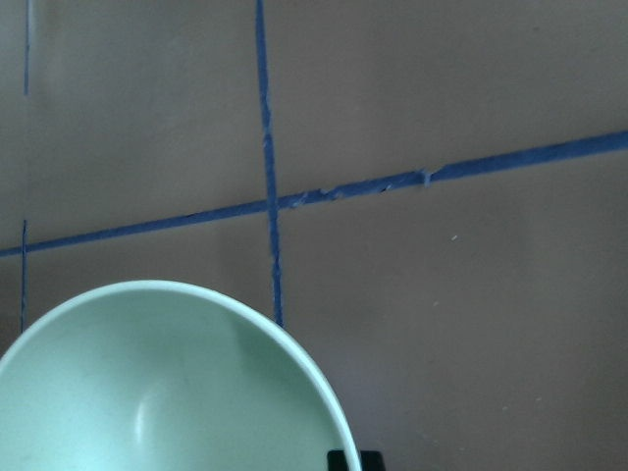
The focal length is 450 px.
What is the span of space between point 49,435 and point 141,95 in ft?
1.20

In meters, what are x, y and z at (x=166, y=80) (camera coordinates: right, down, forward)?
(-0.146, -0.150, 0.443)

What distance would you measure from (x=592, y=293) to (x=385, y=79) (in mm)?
186

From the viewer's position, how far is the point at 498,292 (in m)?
0.27

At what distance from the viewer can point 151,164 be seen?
447mm

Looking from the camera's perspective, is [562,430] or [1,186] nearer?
[562,430]

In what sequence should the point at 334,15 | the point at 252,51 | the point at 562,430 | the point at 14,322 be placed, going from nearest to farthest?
the point at 562,430, the point at 334,15, the point at 252,51, the point at 14,322

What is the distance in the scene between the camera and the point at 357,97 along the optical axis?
32.7 centimetres

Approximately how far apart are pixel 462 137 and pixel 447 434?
0.18 meters

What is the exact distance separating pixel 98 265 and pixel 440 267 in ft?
1.21

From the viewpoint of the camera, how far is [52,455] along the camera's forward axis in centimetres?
17.9

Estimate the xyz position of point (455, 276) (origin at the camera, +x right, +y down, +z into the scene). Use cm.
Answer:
(8.7, 2.6, 28.2)

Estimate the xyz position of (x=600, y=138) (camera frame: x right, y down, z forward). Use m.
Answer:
(0.154, -0.052, 0.245)

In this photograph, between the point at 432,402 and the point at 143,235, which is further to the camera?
the point at 143,235

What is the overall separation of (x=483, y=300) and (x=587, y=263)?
0.193 feet

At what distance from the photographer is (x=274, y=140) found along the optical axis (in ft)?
1.20

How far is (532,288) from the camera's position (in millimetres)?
259

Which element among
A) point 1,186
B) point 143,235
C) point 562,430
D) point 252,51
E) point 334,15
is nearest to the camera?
point 562,430

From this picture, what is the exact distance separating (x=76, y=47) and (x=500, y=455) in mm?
592

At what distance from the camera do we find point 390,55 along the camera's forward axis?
31.5cm

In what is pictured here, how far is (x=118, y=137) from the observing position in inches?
18.87

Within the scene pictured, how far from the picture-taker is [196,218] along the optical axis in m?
0.41

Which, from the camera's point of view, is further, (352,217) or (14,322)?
(14,322)
